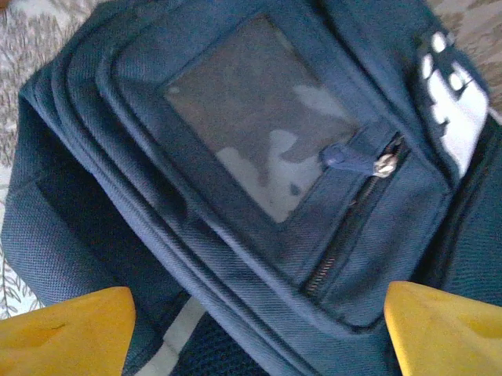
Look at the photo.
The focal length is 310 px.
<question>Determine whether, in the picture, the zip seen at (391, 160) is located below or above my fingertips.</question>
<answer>In the picture, the zip seen at (391, 160) is above the fingertips.</answer>
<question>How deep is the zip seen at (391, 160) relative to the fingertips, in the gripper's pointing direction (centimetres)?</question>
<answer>8.7 cm ahead.</answer>
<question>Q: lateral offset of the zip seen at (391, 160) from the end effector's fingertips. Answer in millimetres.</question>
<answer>For the zip seen at (391, 160): 73 mm to the right.</answer>
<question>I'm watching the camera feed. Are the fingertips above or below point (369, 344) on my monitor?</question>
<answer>In the picture, the fingertips are above point (369, 344).</answer>
